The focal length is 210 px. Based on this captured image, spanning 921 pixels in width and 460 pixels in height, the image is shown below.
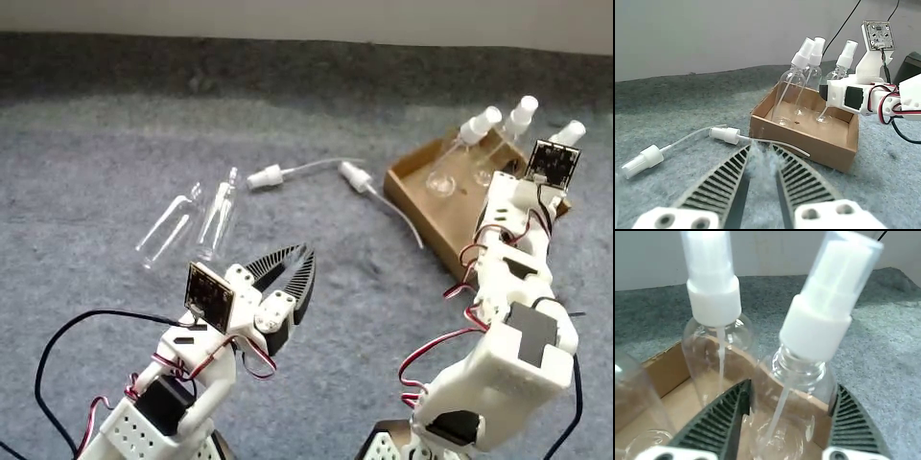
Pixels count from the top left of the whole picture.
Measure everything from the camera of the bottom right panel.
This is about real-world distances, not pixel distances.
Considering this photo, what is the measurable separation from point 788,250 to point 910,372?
9.41 inches

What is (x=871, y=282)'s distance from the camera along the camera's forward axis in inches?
14.42

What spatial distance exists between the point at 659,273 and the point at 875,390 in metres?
0.303

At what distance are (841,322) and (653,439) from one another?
0.522 feet

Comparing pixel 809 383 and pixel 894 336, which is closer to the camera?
pixel 809 383

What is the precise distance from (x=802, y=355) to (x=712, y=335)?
0.159ft

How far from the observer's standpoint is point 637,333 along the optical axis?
0.774ft

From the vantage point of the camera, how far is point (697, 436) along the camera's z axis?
7.9 cm

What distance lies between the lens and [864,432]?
8.3 cm

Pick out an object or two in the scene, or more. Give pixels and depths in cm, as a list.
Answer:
- capped bottle [804, 369]: 8.9 cm

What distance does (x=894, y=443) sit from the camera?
177 millimetres

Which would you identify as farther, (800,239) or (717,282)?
(800,239)

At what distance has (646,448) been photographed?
0.154 metres

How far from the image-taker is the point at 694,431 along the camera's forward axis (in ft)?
0.266

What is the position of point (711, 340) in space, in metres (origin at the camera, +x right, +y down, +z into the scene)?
(-0.031, -0.003, 0.108)

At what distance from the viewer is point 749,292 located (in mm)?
316

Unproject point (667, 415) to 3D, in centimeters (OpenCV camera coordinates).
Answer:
(-8.5, 5.6, 17.3)

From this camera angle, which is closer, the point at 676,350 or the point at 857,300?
the point at 676,350
